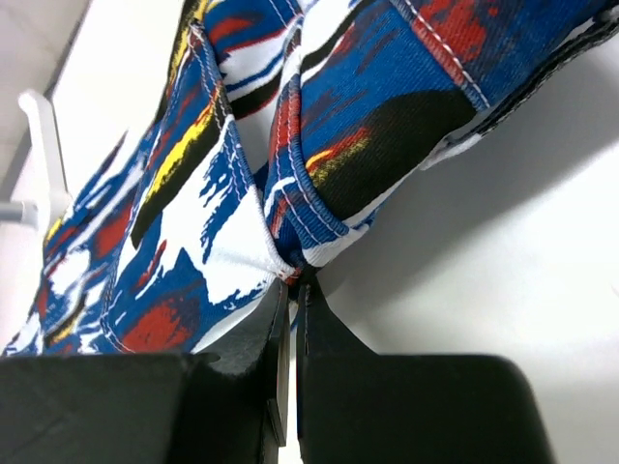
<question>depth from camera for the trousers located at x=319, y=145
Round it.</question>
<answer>Its depth is about 11 cm.</answer>
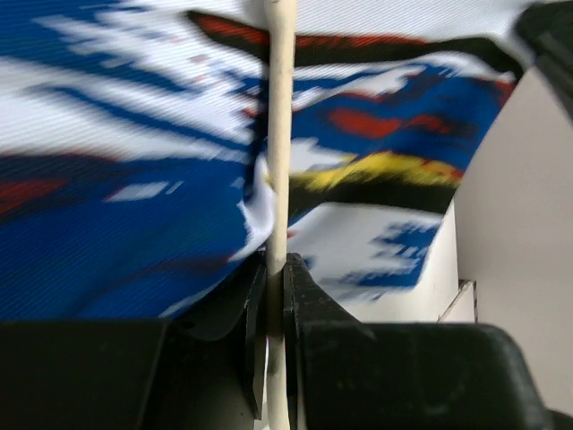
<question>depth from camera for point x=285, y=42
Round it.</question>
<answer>Its depth is about 11 cm.</answer>
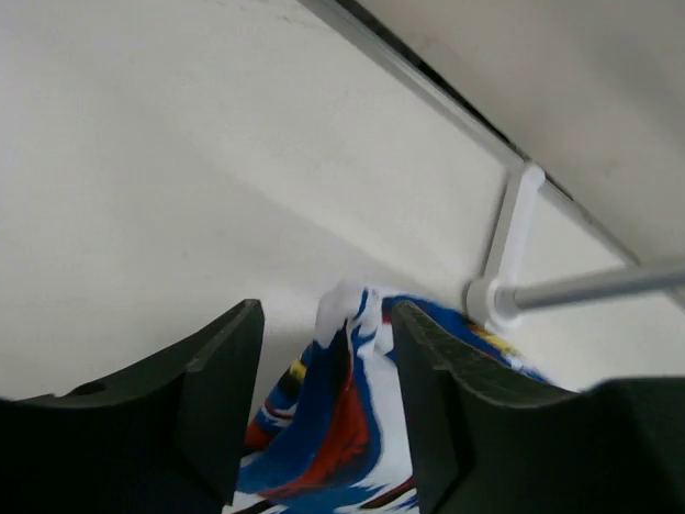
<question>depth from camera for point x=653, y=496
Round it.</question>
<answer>Its depth is about 3 cm.</answer>
